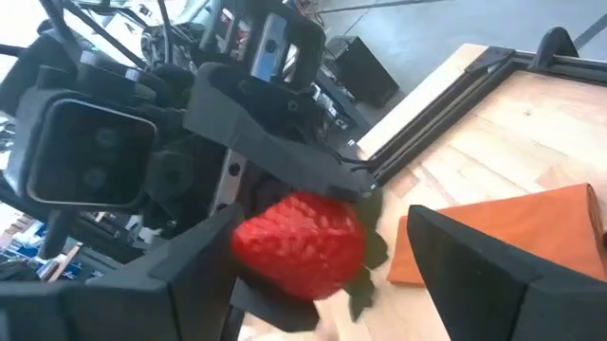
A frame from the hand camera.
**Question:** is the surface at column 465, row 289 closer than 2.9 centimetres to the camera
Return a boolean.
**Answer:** False

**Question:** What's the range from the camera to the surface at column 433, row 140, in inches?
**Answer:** 22.0 inches.

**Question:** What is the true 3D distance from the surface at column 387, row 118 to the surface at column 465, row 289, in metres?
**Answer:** 0.687 metres.

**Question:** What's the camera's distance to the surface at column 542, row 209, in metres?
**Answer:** 0.333 metres.

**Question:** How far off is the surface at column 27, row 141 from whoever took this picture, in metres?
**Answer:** 0.117 metres.

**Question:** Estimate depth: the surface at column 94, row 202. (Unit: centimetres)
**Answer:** 13.3 centimetres.

